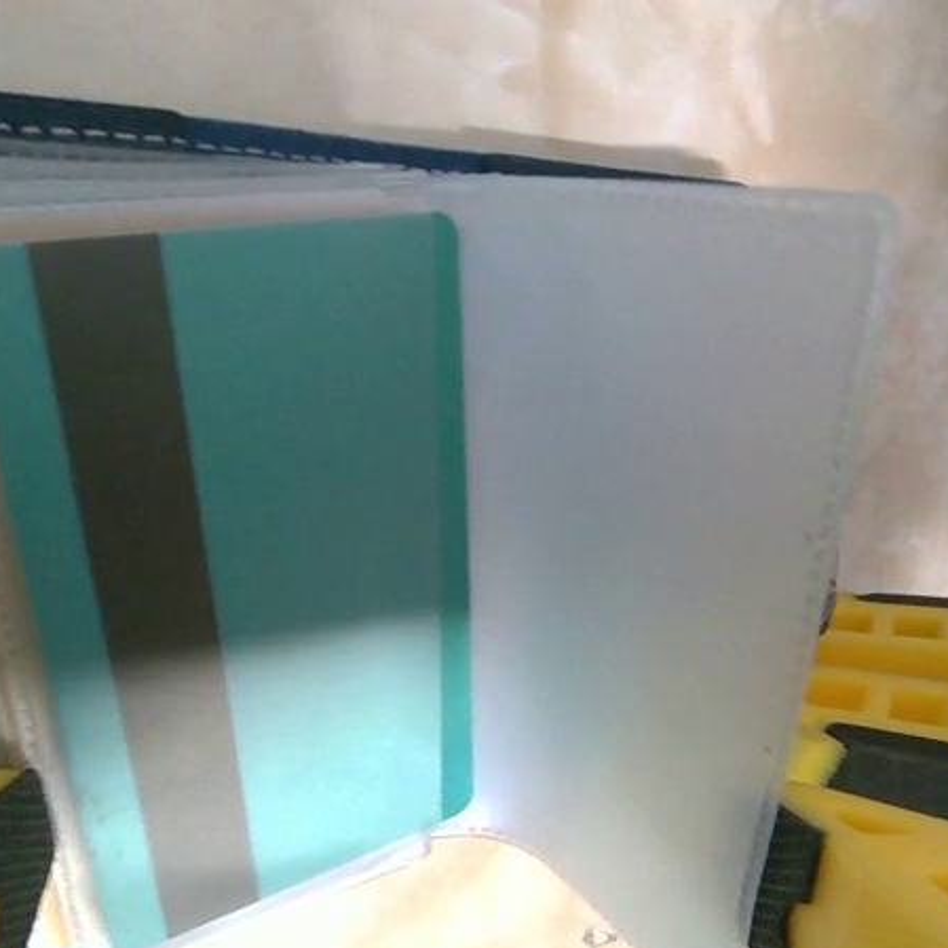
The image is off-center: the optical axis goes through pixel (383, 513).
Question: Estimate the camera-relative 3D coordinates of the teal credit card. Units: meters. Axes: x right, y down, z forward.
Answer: (-0.017, -0.012, 0.091)

